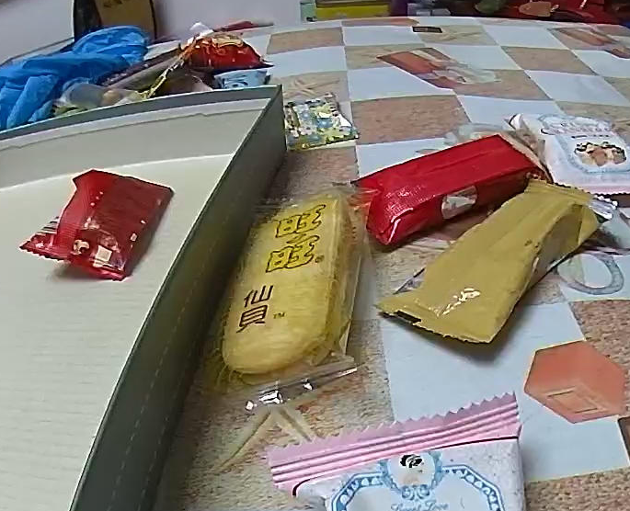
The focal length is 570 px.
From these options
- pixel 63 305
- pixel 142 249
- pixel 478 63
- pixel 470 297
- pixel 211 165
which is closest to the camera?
pixel 470 297

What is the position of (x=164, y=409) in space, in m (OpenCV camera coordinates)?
(-0.040, 0.037, 0.139)

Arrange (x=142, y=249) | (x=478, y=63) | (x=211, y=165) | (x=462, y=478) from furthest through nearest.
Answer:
1. (x=478, y=63)
2. (x=211, y=165)
3. (x=142, y=249)
4. (x=462, y=478)

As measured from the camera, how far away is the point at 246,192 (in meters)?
0.213

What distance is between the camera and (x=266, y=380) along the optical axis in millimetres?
150

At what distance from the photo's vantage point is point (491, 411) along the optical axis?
116 mm

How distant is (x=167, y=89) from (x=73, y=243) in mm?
182

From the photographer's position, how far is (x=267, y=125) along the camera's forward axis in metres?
0.236

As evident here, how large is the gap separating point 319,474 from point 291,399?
45mm

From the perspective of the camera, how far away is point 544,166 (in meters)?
0.240

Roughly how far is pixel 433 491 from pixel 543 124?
209 mm

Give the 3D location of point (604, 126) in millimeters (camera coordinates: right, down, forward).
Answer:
(138, -72, 253)

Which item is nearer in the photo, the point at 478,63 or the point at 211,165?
the point at 211,165

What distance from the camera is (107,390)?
0.163 m

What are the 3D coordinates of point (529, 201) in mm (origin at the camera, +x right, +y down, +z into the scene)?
(77, -22, 197)

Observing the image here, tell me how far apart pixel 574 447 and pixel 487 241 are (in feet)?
0.251

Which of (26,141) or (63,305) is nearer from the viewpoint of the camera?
(63,305)

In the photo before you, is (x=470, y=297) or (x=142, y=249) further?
(x=142, y=249)

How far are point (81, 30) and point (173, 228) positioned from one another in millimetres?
1384

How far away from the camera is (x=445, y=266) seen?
180 mm

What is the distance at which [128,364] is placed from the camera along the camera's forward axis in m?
0.123

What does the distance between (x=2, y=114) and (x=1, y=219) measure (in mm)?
141

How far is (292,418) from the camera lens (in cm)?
15.0
